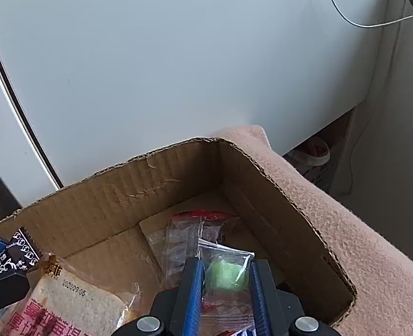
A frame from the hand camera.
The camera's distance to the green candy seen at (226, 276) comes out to 0.115 meters.
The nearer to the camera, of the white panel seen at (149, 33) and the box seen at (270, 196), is the box.
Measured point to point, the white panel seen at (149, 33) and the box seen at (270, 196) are 0.167 meters apart.
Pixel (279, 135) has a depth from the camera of 0.459 meters.
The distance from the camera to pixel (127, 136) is 0.278 meters.
